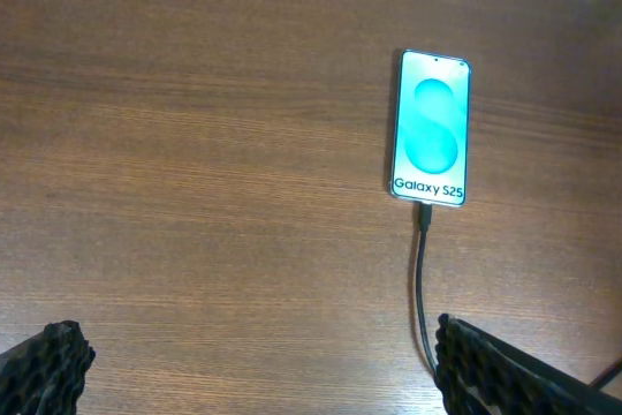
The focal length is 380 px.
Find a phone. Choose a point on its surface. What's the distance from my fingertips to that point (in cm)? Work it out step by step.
Where the fingertips would meet: pixel (262, 340), depth ≈ 9.5 cm
Phone: pixel (432, 117), depth ≈ 34.7 cm
Ahead = object depth - fingertip depth = 34.7 - 9.5 = 25.2 cm
Right of the fingertips ≈ 15.6 cm
Down from the fingertips ≈ -11.8 cm
Straight-line distance = √(ahead² + right² + down²) = √(25.2² + 15.6² + (-11.8)²) = 31.9 cm
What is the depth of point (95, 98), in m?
0.320
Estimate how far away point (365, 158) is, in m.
0.339
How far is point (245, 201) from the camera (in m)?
0.319
